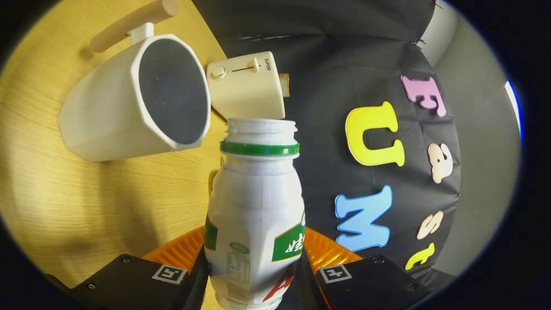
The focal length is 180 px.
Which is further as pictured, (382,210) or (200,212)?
(382,210)

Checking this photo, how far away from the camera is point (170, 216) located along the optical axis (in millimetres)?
233

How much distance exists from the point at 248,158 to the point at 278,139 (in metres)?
0.02

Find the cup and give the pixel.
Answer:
[139,99]

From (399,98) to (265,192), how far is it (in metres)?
0.97

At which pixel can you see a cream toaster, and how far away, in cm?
[247,87], 37.0 cm

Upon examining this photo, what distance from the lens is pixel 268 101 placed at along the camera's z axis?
15.93 inches

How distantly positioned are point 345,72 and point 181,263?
946 mm

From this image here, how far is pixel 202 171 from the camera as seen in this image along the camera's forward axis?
0.38 meters

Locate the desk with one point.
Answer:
(61, 197)

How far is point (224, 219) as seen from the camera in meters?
0.08

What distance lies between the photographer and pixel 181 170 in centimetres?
29.5

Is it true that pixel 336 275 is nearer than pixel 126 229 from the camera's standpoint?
Yes

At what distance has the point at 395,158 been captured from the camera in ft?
2.25

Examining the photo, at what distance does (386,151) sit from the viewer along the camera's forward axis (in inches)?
27.32

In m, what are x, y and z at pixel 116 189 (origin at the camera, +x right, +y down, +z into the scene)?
(-0.169, 0.044, 0.139)

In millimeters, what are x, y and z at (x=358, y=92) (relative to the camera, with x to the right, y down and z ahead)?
(390, -325, 739)

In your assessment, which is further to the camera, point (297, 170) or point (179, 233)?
point (297, 170)

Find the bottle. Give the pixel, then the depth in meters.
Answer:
(255, 213), 0.079 meters

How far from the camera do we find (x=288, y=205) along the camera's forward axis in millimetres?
85

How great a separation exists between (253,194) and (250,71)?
0.38 meters
